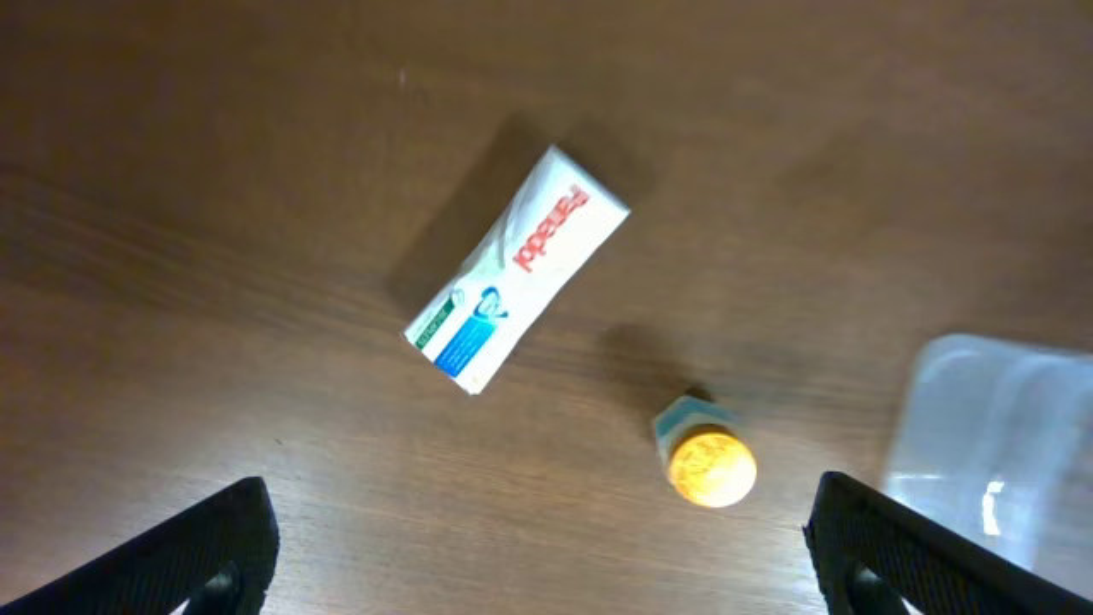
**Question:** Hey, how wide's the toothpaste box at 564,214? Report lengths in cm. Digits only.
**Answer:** 4.4

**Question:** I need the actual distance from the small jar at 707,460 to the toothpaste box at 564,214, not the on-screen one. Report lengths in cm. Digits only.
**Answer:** 13.7

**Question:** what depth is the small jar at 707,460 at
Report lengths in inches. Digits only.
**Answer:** 10.4

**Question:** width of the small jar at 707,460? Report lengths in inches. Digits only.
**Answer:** 1.4

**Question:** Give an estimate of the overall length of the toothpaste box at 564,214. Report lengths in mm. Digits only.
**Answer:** 121

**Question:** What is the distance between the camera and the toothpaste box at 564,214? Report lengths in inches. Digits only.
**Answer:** 10.6

